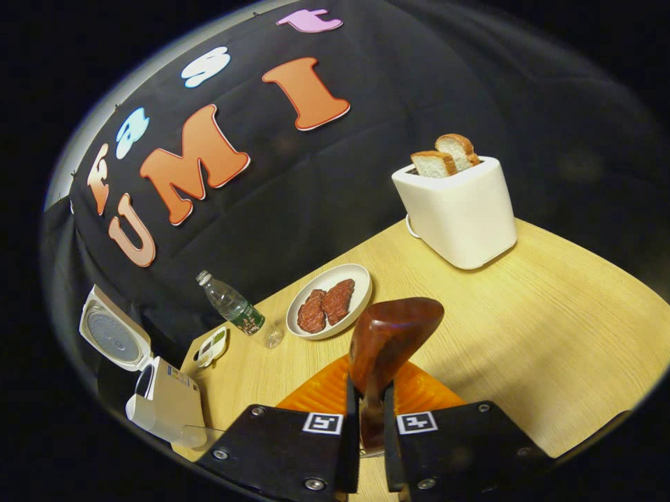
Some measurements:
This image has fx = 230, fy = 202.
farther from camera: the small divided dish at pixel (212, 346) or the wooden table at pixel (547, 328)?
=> That would be the small divided dish.
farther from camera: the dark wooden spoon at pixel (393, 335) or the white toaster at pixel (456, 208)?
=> That would be the white toaster.
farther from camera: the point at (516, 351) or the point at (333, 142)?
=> That would be the point at (333, 142).
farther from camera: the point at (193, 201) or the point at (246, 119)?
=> That would be the point at (193, 201).
